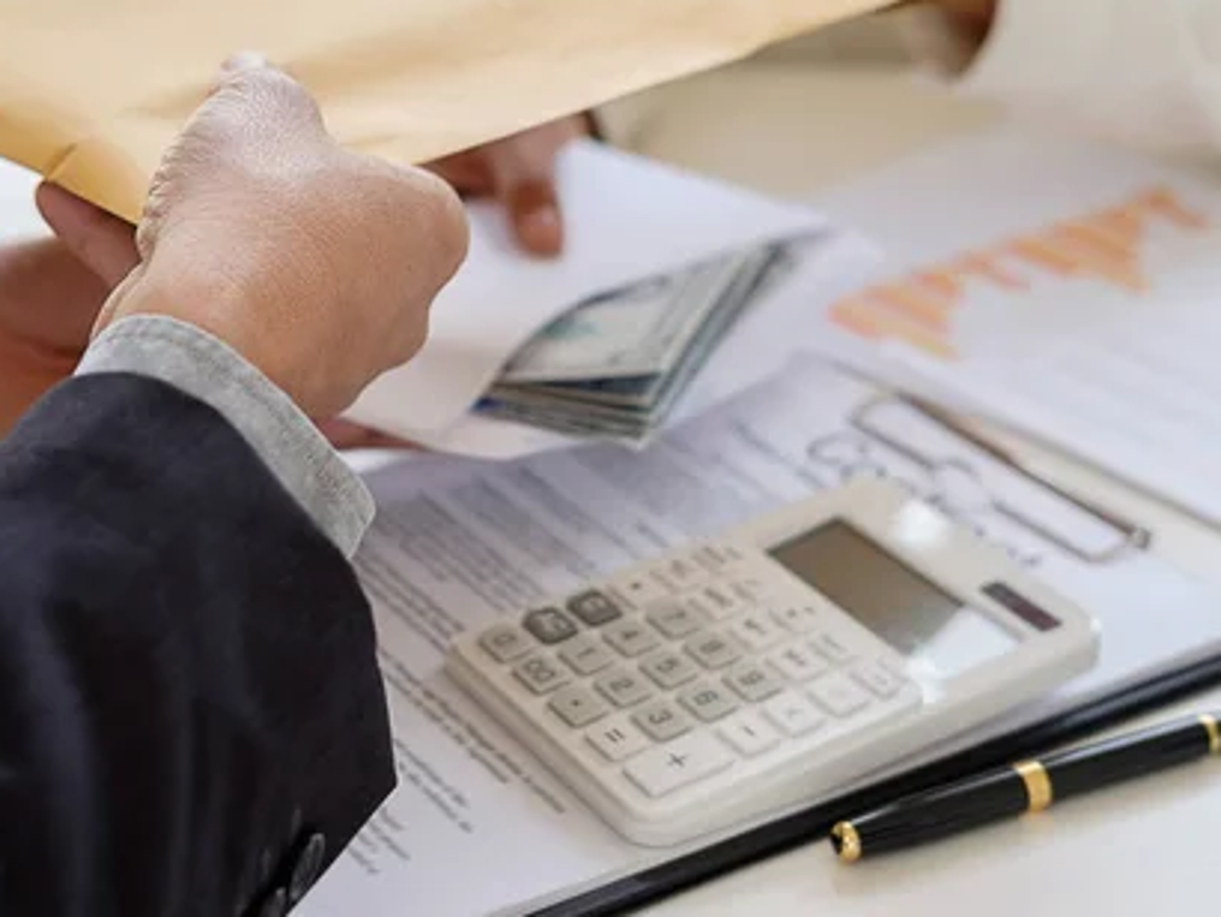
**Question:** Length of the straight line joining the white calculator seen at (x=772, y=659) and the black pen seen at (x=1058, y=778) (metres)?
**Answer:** 0.064 metres

